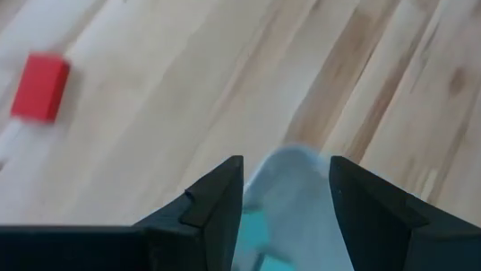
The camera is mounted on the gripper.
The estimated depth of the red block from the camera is 26 cm.
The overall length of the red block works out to 6 cm.
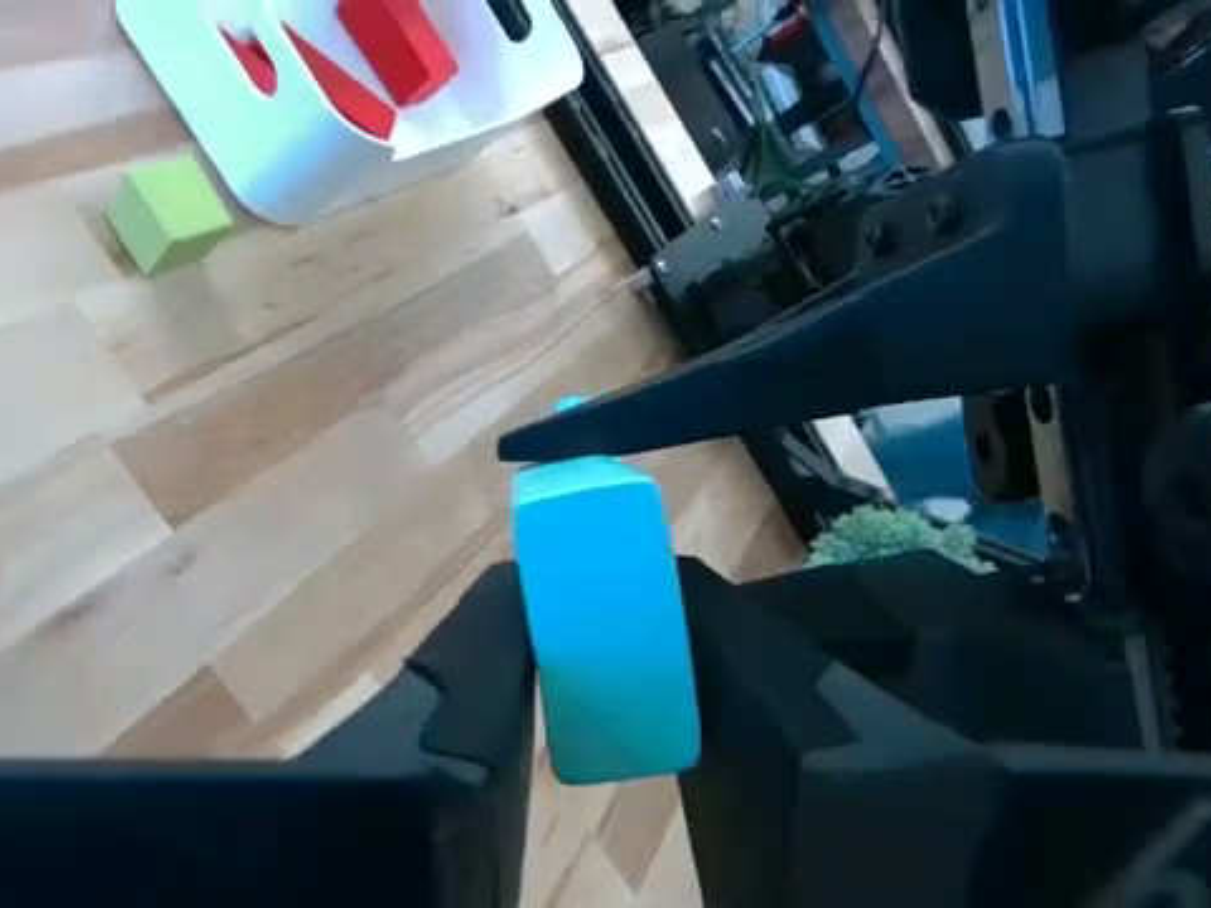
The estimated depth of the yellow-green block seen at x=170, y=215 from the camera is 30 cm.
